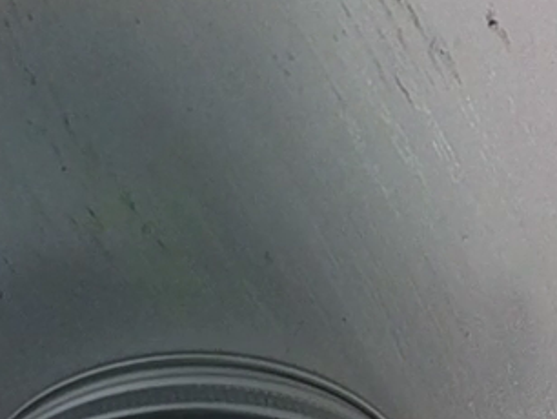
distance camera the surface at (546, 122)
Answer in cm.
8.7
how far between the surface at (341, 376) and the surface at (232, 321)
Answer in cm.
1.9
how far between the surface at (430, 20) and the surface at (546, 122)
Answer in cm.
2.3
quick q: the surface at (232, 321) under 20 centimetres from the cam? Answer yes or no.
yes
